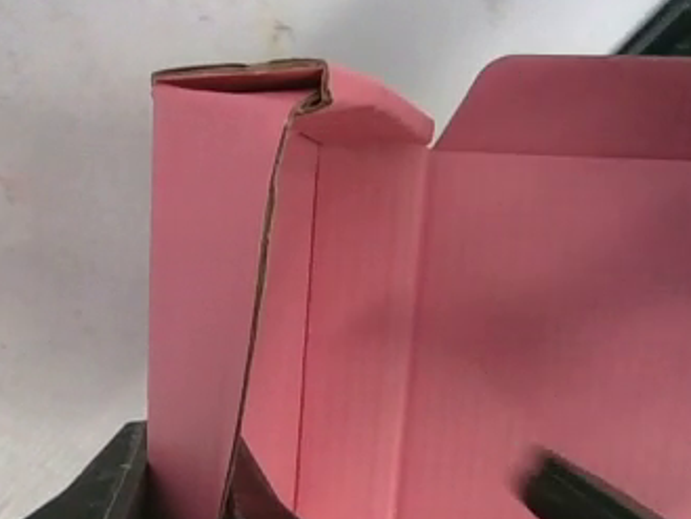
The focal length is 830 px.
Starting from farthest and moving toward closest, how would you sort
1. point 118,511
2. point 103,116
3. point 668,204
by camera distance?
point 103,116 → point 668,204 → point 118,511

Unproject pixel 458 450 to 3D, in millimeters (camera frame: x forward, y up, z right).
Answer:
(217, -50, 29)

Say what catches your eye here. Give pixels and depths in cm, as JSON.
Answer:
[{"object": "paper box", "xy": [595, 320], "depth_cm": 21.5}]

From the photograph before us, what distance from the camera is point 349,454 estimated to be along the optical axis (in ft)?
0.709

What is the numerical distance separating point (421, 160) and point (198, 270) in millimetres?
120

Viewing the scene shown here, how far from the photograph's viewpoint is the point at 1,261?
229mm

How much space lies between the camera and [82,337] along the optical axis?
0.825 ft

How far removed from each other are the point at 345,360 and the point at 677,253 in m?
0.084

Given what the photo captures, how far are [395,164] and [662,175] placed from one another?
0.064m

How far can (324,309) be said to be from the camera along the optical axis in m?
0.224

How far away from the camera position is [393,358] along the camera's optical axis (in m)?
0.220

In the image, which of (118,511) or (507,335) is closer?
(118,511)

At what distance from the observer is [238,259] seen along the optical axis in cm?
11.4

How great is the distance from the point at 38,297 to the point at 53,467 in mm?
59

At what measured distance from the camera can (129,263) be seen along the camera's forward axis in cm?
25.6

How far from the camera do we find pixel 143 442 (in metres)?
0.125

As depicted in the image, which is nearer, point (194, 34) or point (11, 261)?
point (11, 261)

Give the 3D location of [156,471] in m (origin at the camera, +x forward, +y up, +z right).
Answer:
(0.114, -0.030, -0.027)
